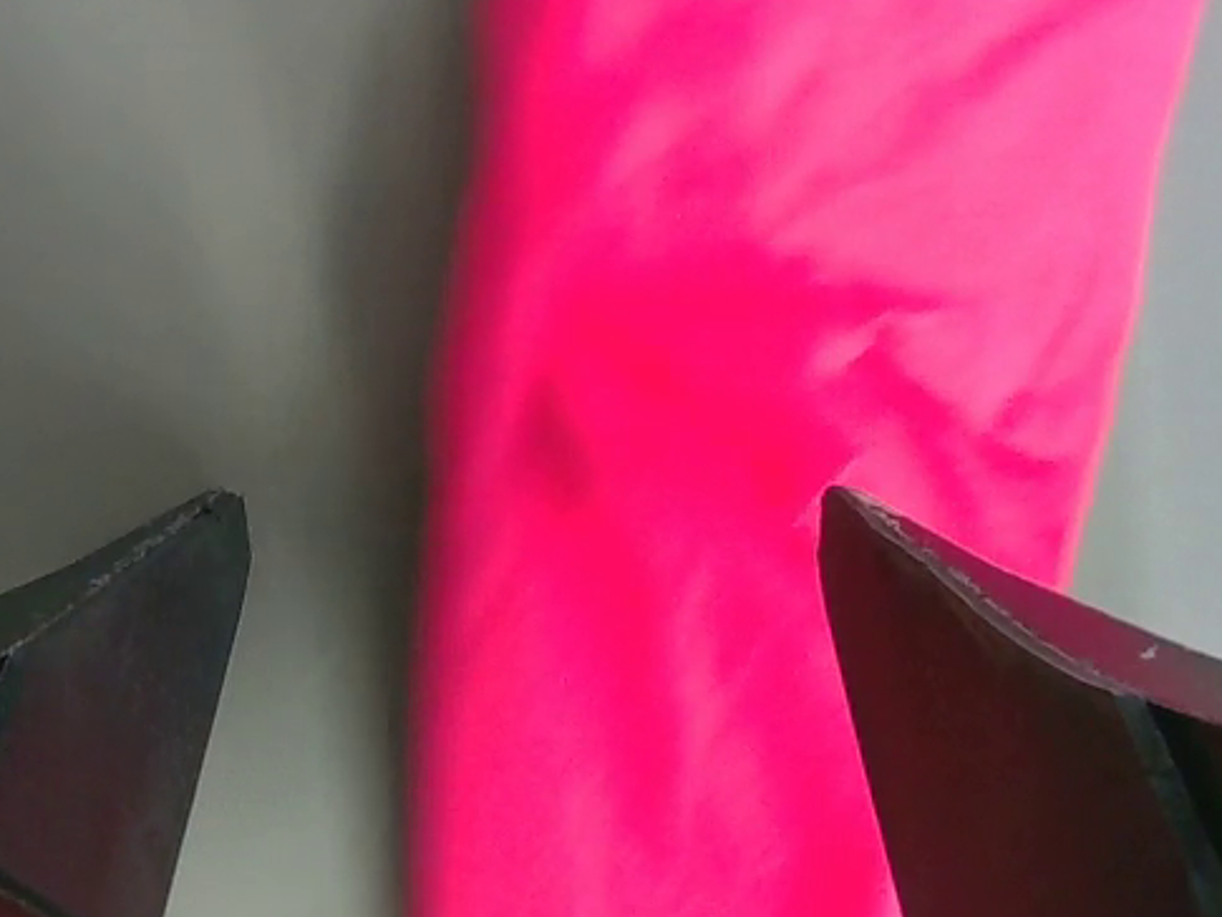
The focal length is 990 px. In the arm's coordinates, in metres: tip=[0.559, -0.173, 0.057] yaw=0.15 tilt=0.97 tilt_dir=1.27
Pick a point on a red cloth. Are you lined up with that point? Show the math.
Red cloth: pixel (837, 46)
Where the gripper would land if it went straight down: (472, 499)
Offset right in the picture ≈ 0.083 m
Offset up in the picture ≈ 0.088 m
Picture right, in the arm's axes = (cos(yaw), sin(yaw)) = (cos(0.15), sin(0.15)) = (0.989, 0.149)
Picture up, in the arm's axes = (-sin(yaw), cos(yaw)) = (-0.149, 0.989)
Move = offset right × picture right + offset up × picture up = 0.083 × (0.989, 0.149) + 0.088 × (-0.149, 0.989) = (0.069, 0.099) m
Goal = tip + move = (0.559, -0.173) + (0.069, 0.099) = (0.628, -0.074) m
Distance to move = √(0.069² + 0.099²) = 0.121 m
Lined up (within 0.02 m)? 0.121 ≥ 0.02, so no
